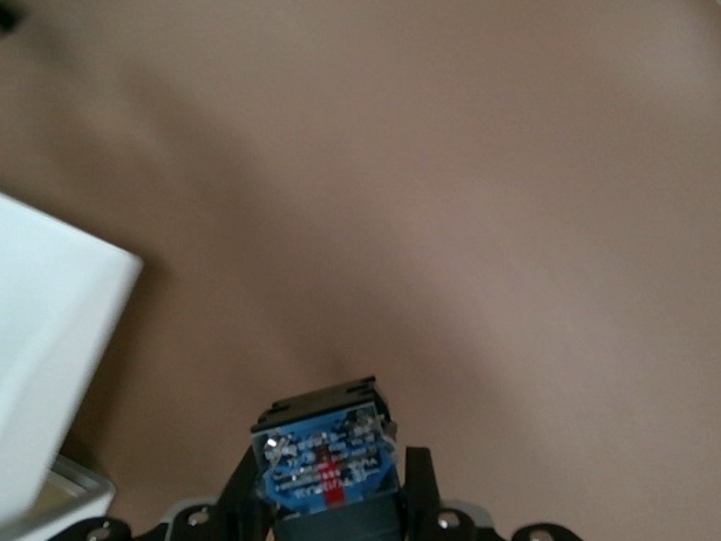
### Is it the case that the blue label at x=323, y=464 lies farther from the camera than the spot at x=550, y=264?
No.

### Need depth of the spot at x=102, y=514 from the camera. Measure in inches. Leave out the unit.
16.1

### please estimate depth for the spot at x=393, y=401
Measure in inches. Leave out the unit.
14.8

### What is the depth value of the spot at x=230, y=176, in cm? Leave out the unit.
41.3

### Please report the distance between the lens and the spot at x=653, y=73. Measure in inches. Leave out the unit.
14.1

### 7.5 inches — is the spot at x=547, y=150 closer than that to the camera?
No.

